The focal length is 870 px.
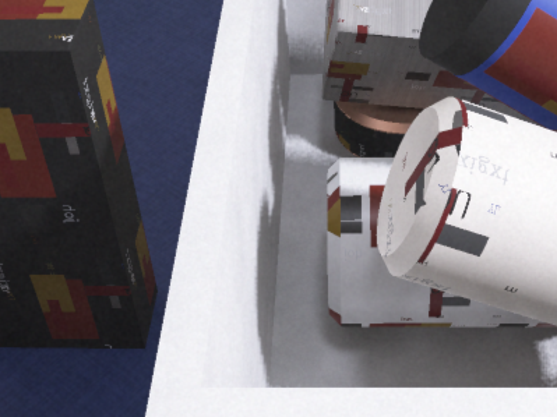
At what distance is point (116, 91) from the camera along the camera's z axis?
608 mm

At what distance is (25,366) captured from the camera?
441mm

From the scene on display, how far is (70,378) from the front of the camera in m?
0.434

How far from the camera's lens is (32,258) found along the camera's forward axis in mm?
402

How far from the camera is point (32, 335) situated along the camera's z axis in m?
0.441

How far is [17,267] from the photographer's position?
0.406 metres

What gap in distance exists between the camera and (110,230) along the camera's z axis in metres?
0.386
